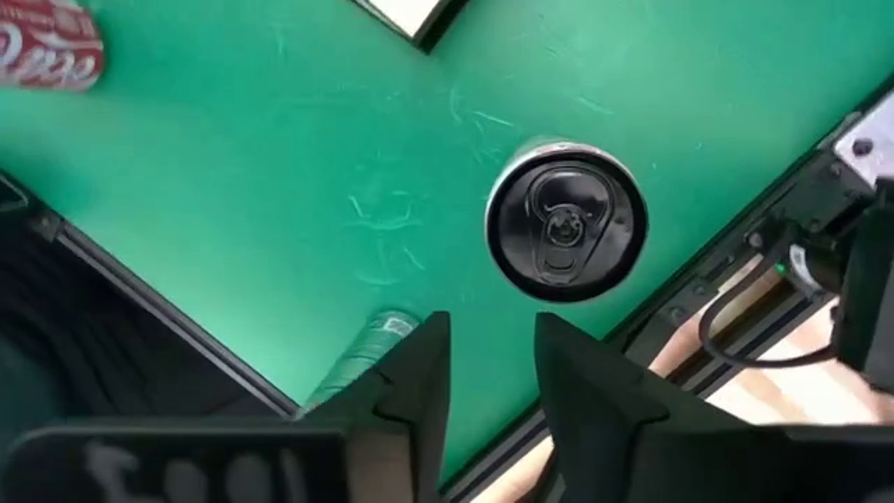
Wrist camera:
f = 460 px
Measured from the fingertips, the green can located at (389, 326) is 223mm away.
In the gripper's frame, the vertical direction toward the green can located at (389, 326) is down.
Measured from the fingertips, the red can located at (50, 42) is 350mm away.
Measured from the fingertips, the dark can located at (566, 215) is 65mm away.
